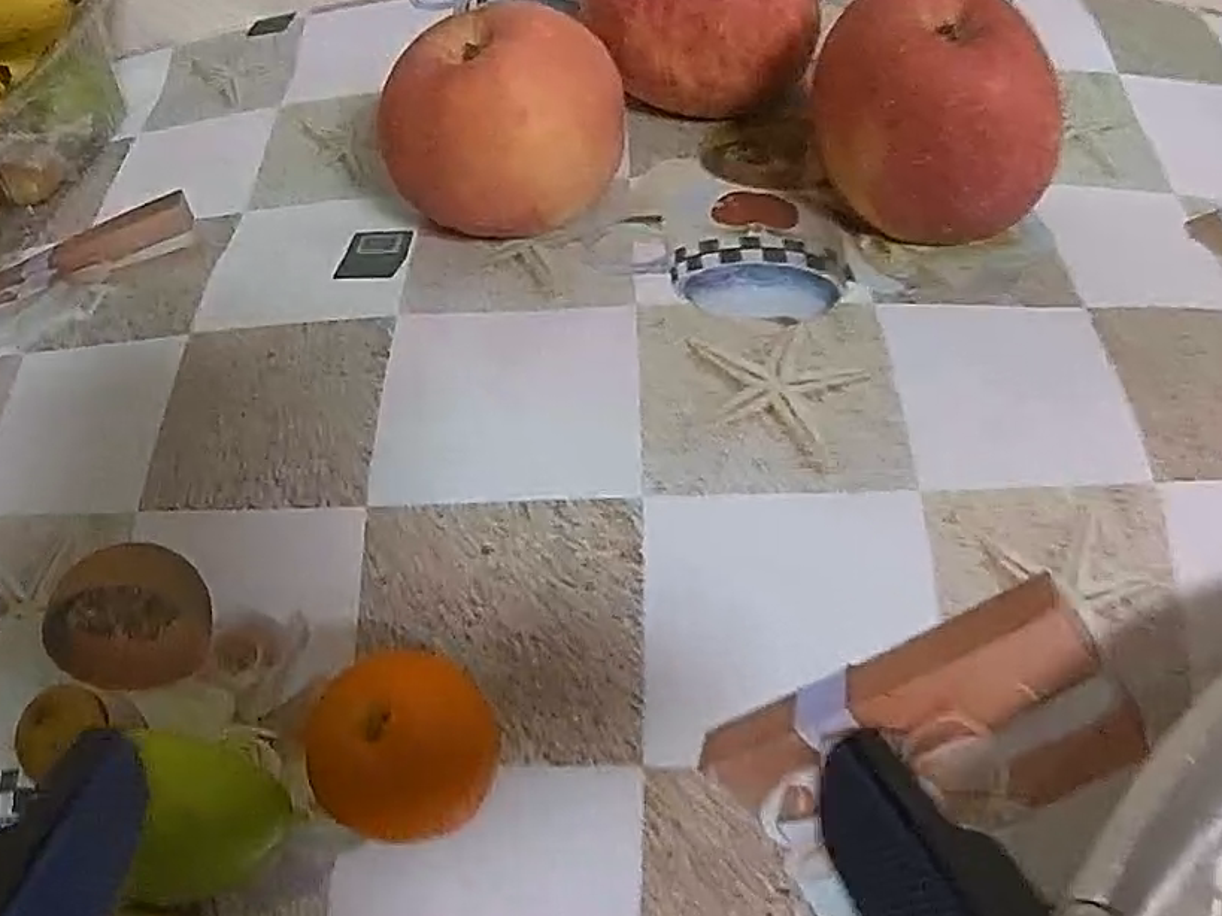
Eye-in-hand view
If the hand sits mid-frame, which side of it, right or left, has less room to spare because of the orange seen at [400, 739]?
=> left
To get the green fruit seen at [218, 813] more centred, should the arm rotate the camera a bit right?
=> no
